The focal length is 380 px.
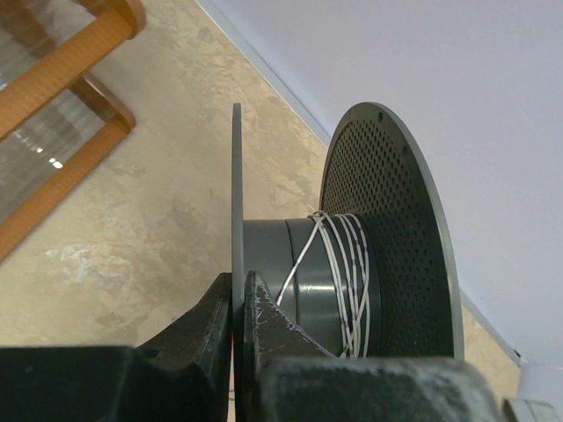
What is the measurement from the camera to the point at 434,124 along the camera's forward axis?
0.526 m

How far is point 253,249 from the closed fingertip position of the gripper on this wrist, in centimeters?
1.7

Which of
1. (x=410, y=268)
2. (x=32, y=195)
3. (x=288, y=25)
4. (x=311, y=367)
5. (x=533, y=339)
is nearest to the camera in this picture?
(x=311, y=367)

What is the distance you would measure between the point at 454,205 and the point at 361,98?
238 millimetres

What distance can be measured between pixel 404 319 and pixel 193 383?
0.371 ft

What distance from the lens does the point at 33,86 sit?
21.8cm

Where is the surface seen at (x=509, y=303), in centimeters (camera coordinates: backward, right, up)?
(-76.4, 45.1, -18.4)

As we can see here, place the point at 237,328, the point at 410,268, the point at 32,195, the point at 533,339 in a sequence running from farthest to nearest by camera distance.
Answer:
1. the point at 533,339
2. the point at 32,195
3. the point at 410,268
4. the point at 237,328

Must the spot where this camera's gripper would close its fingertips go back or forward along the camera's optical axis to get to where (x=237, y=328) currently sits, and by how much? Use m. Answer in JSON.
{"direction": "back", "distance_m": 0.048}

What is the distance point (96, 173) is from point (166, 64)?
161 millimetres

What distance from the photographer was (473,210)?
61.7cm

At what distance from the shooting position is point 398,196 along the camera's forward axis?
146 mm

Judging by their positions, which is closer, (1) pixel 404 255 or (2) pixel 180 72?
(1) pixel 404 255

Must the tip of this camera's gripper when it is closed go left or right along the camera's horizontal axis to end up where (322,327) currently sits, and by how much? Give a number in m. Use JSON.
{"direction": "right", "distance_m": 0.032}

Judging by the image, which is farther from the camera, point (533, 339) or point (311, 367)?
point (533, 339)

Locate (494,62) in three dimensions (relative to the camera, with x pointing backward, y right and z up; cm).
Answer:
(-43.0, 23.6, 16.4)

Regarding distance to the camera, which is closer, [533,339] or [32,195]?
[32,195]

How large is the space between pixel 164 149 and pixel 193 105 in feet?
0.236

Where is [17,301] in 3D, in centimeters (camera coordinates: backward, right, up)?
(-32.4, -23.8, -8.1)

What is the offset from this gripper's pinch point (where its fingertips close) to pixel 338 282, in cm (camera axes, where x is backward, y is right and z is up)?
(-1.0, 3.9, -0.3)

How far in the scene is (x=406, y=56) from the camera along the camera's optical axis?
46.9cm

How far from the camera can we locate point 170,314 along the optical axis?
0.408 meters

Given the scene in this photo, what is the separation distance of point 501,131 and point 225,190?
1.170 ft

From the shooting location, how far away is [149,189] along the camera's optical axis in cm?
41.2

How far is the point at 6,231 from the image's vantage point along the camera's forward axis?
0.307 meters

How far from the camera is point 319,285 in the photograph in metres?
0.157

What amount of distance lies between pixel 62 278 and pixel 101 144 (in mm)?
135
